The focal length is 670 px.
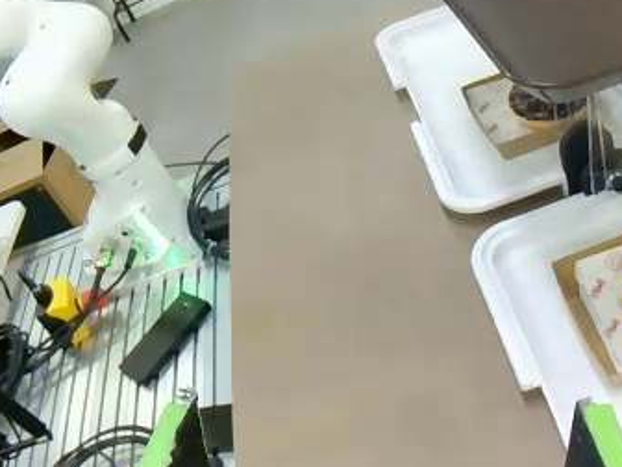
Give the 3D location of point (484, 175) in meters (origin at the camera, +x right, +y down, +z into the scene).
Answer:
(0.185, -0.062, 0.700)

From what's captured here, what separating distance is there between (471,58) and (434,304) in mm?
413

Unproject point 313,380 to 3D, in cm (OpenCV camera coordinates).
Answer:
(0.2, 13.5, 60.7)

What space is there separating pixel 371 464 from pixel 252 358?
18.0 centimetres

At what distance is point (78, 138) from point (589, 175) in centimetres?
66.7

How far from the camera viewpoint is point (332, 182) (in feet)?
2.649

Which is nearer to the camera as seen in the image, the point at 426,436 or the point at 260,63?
the point at 426,436

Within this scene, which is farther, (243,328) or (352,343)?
(243,328)

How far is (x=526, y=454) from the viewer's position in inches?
18.73

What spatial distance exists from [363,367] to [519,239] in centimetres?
18.6

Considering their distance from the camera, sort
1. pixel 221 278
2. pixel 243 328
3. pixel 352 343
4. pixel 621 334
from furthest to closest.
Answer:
pixel 221 278, pixel 243 328, pixel 352 343, pixel 621 334

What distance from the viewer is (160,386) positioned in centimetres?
87.8

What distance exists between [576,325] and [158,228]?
0.689 meters

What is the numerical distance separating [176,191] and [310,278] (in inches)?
17.49

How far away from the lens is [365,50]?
3.322 feet

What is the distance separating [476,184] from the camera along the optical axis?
692 millimetres

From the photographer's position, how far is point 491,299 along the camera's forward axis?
22.00 inches

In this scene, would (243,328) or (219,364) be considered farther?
(219,364)

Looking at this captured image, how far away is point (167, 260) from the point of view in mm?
1036

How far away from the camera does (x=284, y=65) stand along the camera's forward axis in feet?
3.548

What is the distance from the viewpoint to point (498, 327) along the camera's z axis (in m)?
0.534

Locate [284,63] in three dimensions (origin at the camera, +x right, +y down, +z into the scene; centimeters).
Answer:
(-4.6, -28.0, 108.8)

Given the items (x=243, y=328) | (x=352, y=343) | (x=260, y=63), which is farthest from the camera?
(x=260, y=63)
